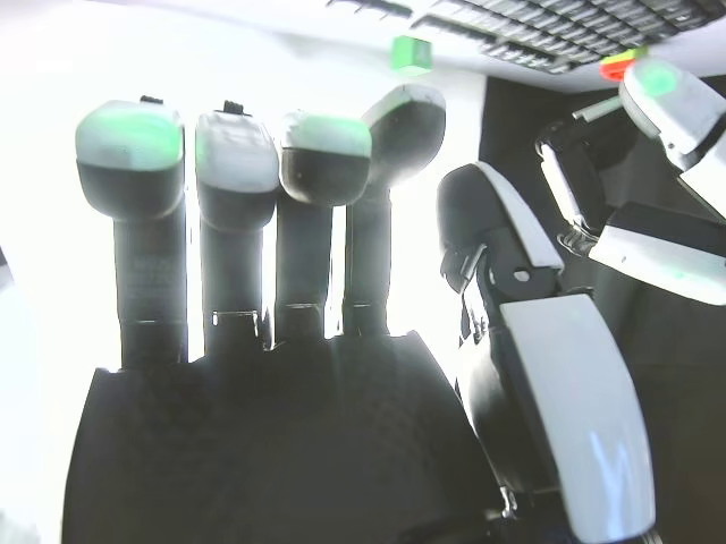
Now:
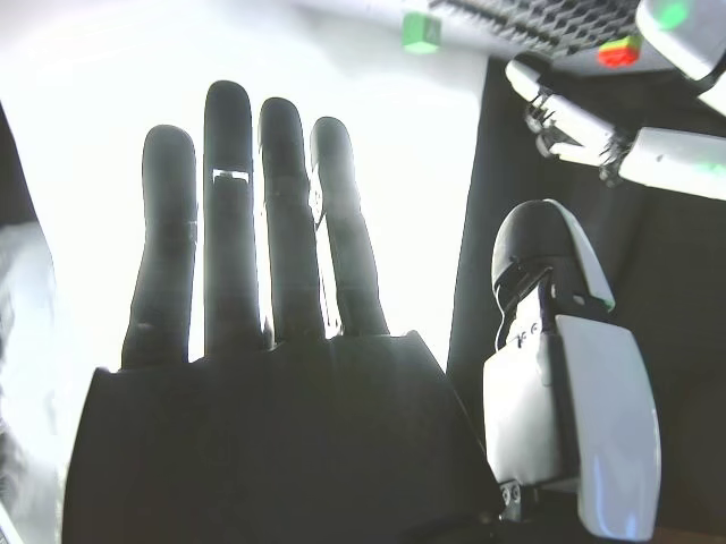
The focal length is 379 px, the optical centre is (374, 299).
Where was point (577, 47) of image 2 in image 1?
[578, 62]
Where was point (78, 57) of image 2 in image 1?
[53, 95]
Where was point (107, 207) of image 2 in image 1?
[86, 247]
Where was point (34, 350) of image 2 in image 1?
[12, 397]
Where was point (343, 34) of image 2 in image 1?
[330, 60]
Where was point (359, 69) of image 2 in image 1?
[348, 95]
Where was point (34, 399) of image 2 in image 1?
[11, 449]
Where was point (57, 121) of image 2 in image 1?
[32, 162]
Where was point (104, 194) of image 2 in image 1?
[83, 234]
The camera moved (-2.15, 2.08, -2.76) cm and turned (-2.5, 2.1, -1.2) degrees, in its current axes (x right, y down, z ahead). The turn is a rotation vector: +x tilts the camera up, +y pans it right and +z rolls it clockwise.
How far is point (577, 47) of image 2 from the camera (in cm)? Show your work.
In image 1: (578, 62)
Lens distortion: too large to triangulate
Depth ≈ 37.4 cm
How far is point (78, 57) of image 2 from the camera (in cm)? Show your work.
In image 1: (53, 95)
Lens distortion: too large to triangulate
Depth ≈ 32.8 cm
